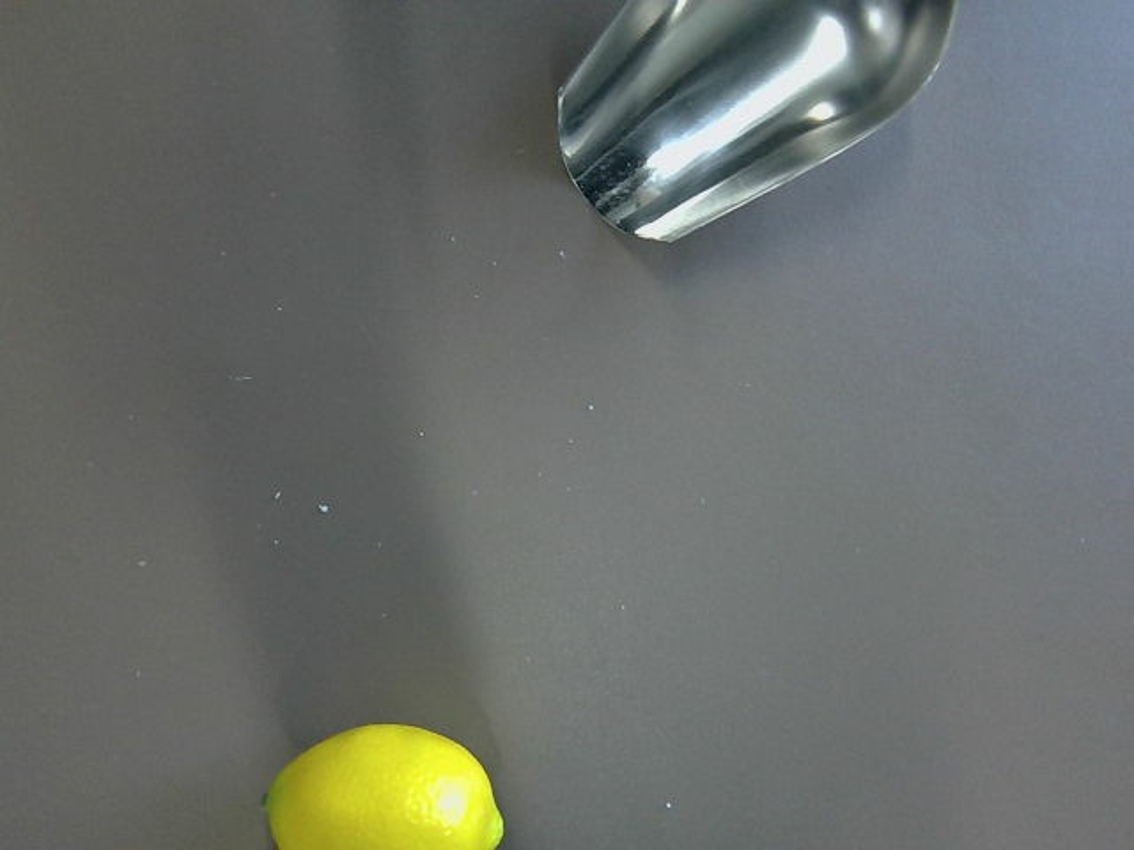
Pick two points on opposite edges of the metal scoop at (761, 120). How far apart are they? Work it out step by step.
True span ~ 11.6 cm
Edges: (559, 120), (885, 120)
Span in the image = 885 - 559 = 326 px
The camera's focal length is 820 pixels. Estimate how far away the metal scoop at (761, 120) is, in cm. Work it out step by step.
Distance = focal length * true span / span in the image = 820 * 11.6 / 326 = 29.2 cm
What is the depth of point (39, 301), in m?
0.324
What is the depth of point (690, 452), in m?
0.336
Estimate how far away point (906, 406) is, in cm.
33.4
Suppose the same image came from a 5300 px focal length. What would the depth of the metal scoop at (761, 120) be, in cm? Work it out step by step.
Distance = focal length * true span / span in the image = 5300 * 11.6 / 326 = 188.6 cm
